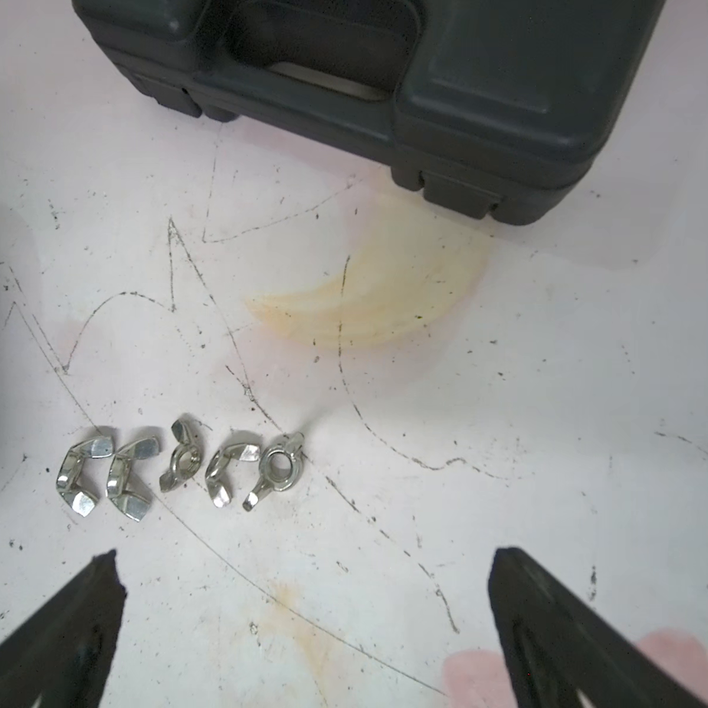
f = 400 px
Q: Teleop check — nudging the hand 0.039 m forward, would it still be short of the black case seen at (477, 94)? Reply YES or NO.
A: YES
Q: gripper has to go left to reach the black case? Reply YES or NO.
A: NO
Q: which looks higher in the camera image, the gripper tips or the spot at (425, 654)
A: the gripper tips
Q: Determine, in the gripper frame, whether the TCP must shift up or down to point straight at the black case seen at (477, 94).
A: up
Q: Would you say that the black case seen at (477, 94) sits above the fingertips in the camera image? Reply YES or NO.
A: YES
